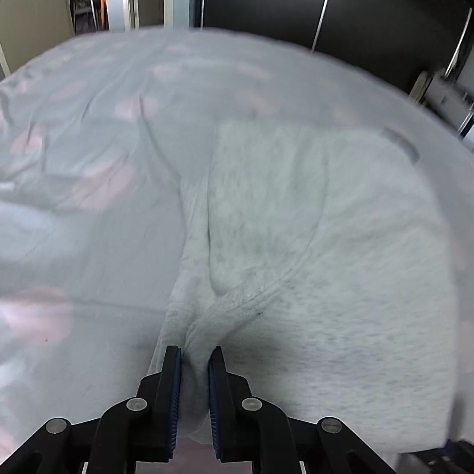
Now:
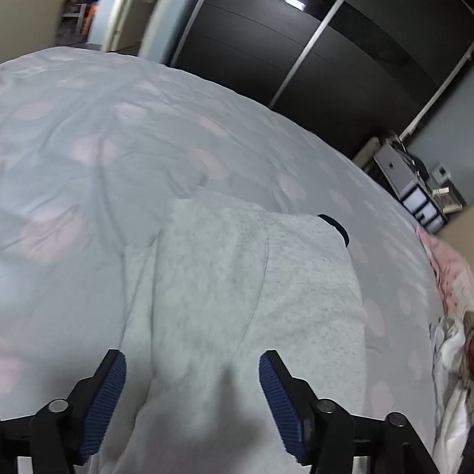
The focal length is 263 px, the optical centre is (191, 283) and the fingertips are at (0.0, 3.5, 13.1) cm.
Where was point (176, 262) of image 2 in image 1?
[228, 177]
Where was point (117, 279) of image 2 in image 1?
[174, 212]
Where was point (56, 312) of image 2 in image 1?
[112, 251]
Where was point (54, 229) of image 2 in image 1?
[105, 179]
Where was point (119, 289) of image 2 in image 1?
[178, 221]
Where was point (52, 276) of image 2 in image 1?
[107, 220]
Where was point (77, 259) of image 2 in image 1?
[132, 201]
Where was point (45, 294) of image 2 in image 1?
[101, 237]
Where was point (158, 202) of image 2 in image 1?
[208, 138]
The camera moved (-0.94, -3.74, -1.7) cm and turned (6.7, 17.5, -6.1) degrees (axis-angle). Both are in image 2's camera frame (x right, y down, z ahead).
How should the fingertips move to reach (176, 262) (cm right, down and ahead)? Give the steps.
Match in image 1: (228, 177)
Lens distortion: too large to triangulate
Depth by eye ≈ 20.7 cm
Right of the camera = (x − centre x) × depth / focal length = (176 − 191) × 20.7 / 263 = -1.2 cm
Down from the camera = (y − centre y) × depth / focal length = (262 − 283) × 20.7 / 263 = -1.7 cm
Offset = (right, down, depth) − fingertips = (-1.2, -1.7, 20.7) − (0.0, 3.5, 13.1) = (-1.2, -5.2, 7.6) cm
Is that point where the fingertips would close? no
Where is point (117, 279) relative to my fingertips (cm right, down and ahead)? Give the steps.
Match in image 1: (174, 212)
Lens distortion: small
Corrected for the turn = (174, 212) rotated by (-6.7, -17.5, 6.1) degrees = (97, 235)
Parallax in y = 235 − 279 = -44 px
Pixels from centre = 235 − 283 = -48 px
Depth = (focal length × move down − pixels from centre × move ahead) / parallax = (263 × (-3.74) − (-48) × (-1.7)) / (-44) = (-983.62 − 81.6) / (-44) = -1065.22 / (-44) = 24.2 cm
Right of the camera ≈ -7.0 cm
Down from the camera ≈ -0.4 cm
Offset = (right, down, depth) − fingertips = (-7.0, -0.4, 24.2) − (0.0, 3.5, 13.1) = (-7.0, -3.9, 11.1) cm
Is that point where the fingertips would close? no
